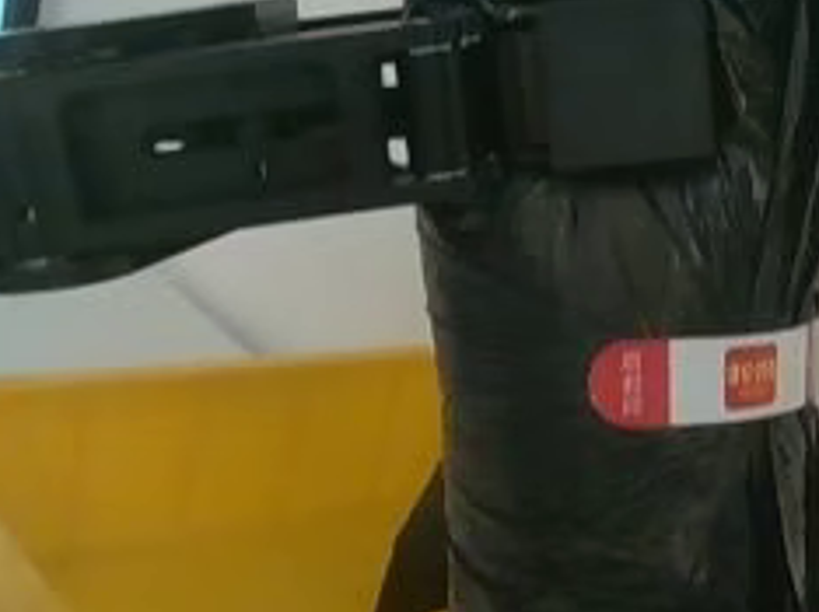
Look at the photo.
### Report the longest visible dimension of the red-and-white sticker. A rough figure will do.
around 25 millimetres

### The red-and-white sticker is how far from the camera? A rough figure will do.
around 148 millimetres

